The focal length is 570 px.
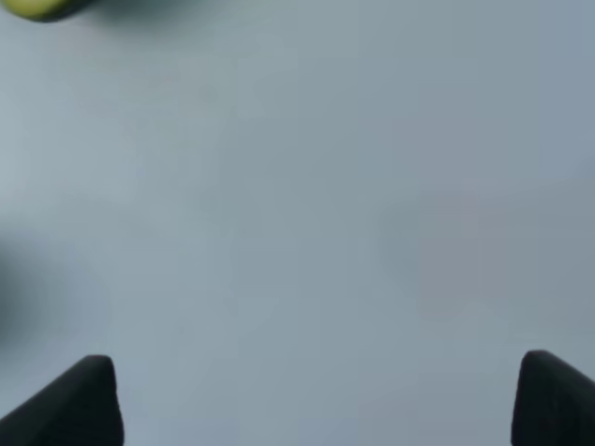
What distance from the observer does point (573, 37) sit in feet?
0.837

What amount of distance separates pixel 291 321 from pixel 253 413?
0.052 m

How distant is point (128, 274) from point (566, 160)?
0.703 ft

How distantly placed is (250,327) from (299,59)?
133mm

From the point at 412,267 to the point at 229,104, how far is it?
11.7 centimetres

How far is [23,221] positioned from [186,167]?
0.086 metres

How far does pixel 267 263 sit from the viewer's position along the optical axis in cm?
28.3

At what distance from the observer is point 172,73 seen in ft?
0.904

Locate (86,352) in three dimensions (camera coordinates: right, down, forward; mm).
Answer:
(-108, 67, 296)

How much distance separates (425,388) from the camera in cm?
28.2

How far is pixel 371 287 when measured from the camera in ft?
0.906

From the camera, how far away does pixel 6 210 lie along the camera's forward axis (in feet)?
0.940

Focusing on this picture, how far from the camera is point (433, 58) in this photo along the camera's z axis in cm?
26.0

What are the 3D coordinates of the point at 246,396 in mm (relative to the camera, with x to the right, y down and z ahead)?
(-26, 89, 292)

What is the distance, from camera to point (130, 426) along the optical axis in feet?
0.988

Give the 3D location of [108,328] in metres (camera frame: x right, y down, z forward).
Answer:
(-0.096, 0.053, 0.291)

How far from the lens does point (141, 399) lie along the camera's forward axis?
0.299 m

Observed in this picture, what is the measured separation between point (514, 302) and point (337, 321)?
8.5 centimetres
